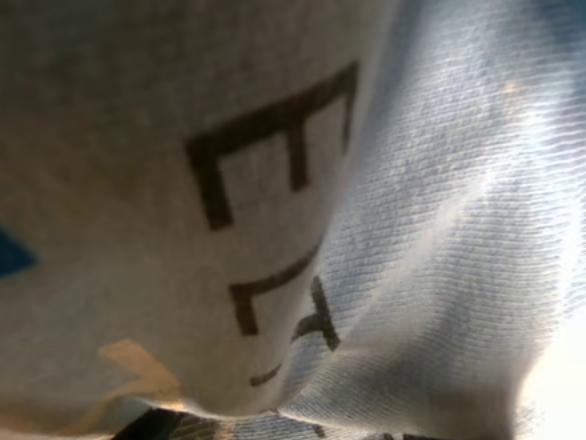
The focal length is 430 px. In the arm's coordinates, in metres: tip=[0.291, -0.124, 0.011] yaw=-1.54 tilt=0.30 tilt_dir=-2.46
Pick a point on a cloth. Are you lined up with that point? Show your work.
Cloth: pixel (338, 226)
Where the gripper would land: (307, 394)
Offset right in the image: about 0.005 m
Offset up in the image: about 0.043 m
Image right, in the arm's axes = (cos(yaw), sin(yaw)) = (cos(-1.54), sin(-1.54)) = (0.031, -1.000)
Image up, in the arm's axes = (-sin(yaw), cos(yaw)) = (1.000, 0.031)
Move = offset right * image right + offset up * image up = 0.005 * (0.031, -1.000) + 0.043 * (1.000, 0.031) = (0.043, -0.004) m
Goal = tip + move = (0.291, -0.124) + (0.043, -0.004) = (0.334, -0.128) m
Distance to move = sqrt(0.043^2 + (-0.004)^2) = 0.043 m
Lined up (within 0.02 m)? 0.043 >= 0.02, so no
